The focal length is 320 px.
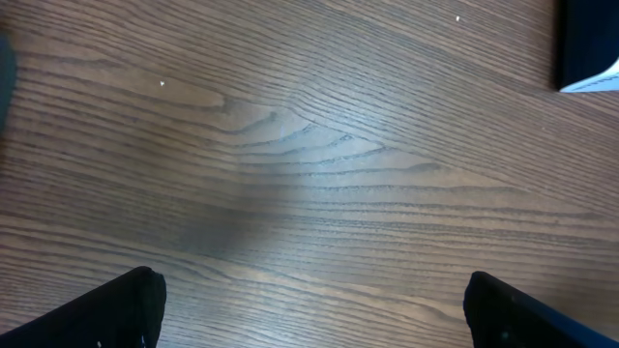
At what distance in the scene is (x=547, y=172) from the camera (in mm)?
294

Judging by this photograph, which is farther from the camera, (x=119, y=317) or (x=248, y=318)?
(x=248, y=318)

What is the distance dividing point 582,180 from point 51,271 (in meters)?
0.463

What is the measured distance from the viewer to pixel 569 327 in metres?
0.062

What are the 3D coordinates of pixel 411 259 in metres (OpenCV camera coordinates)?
(0.089, 0.075, 0.277)

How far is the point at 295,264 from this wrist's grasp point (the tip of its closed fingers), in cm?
16.8

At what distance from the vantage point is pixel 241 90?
0.235 metres

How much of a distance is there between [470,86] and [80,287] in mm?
349

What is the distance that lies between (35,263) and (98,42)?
163 millimetres

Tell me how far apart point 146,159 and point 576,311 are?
0.431 meters

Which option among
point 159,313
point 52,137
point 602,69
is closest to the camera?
point 159,313

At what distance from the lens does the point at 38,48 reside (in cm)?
20.8

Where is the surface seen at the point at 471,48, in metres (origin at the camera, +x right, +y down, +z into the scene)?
(0.137, -0.108, 0.266)

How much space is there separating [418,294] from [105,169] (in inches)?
10.81

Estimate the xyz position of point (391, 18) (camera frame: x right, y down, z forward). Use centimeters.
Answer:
(6.4, -12.6, 25.0)

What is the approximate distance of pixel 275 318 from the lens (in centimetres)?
25.9

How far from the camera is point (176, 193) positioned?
234 millimetres

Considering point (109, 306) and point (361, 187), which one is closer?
point (109, 306)

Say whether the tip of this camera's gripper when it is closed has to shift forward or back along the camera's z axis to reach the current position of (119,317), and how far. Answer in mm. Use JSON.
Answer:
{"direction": "back", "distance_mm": 17}

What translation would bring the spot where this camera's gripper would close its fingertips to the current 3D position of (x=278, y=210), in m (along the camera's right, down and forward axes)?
(-0.025, -0.006, 0.155)

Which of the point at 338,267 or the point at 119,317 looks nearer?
the point at 119,317

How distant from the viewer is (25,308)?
22.3 centimetres

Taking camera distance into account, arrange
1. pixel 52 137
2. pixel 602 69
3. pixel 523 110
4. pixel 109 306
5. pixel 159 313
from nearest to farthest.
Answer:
pixel 109 306 < pixel 159 313 < pixel 52 137 < pixel 602 69 < pixel 523 110

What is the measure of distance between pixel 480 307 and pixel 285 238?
180mm

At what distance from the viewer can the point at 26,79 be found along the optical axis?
0.685 ft

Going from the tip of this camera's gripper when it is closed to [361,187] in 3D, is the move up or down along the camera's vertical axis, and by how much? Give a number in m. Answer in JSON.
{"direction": "up", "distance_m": 0.024}

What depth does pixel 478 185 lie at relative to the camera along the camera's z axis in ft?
0.923
